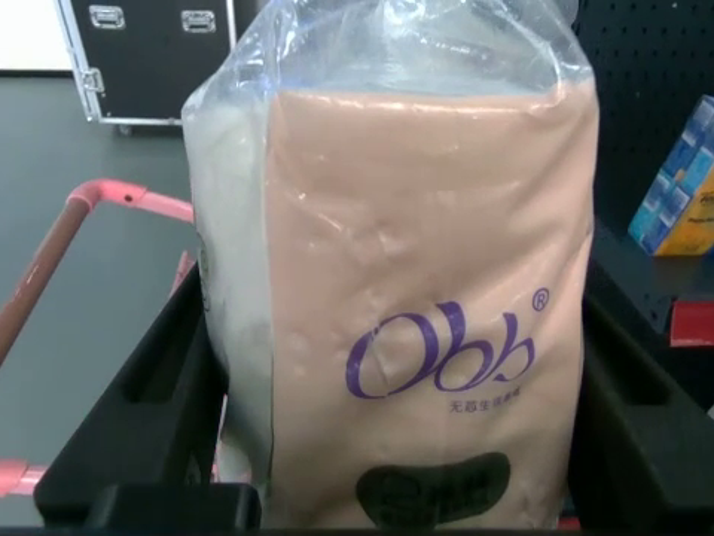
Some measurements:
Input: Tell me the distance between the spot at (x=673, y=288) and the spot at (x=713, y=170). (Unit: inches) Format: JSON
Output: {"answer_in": 4.2}
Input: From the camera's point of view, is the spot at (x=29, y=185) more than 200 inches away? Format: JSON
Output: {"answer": false}
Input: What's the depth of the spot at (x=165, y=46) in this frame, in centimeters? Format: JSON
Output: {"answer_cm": 216.1}
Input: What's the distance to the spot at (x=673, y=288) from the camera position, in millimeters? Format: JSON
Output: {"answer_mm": 459}
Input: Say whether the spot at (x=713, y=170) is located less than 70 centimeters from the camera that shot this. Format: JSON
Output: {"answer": true}
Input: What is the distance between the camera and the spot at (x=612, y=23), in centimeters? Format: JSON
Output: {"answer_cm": 59.2}
